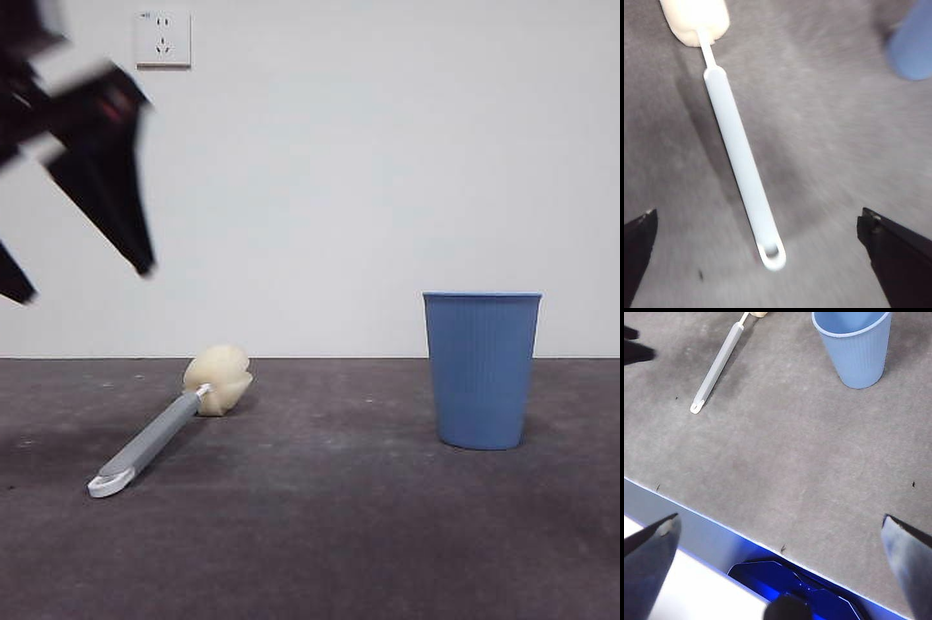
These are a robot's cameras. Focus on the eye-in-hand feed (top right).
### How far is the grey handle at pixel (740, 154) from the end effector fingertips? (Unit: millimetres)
109

